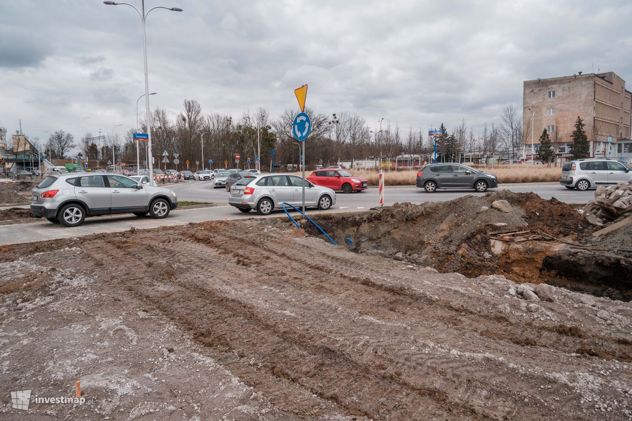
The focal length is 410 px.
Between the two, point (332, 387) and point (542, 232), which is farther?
point (542, 232)

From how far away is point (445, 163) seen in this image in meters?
23.6

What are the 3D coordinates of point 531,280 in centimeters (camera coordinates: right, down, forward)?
(419, 136, 788)

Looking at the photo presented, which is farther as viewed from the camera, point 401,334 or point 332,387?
point 401,334

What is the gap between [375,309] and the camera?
16.6 feet

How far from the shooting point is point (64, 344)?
13.9ft

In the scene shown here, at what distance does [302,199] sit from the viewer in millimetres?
14938

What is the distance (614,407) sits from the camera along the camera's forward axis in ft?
9.98

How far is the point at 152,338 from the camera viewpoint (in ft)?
14.2

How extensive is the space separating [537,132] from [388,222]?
7986 centimetres

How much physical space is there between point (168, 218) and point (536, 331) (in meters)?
11.7

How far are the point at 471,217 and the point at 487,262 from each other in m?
2.68

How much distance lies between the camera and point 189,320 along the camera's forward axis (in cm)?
482

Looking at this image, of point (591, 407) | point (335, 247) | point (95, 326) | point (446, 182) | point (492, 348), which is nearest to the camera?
point (591, 407)

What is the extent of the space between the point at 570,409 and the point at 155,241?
8057 millimetres

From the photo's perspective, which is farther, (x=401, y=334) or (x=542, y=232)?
(x=542, y=232)

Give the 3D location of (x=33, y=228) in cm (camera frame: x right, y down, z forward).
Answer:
(-819, 51, 1174)

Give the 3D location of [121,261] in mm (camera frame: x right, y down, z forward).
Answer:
(-3551, 940, 7414)

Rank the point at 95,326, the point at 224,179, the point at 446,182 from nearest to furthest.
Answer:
the point at 95,326
the point at 446,182
the point at 224,179

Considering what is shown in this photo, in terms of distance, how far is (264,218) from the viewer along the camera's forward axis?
12.9 m

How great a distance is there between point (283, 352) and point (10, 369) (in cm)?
252

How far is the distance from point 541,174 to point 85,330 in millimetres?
33039

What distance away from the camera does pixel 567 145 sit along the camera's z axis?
243 ft
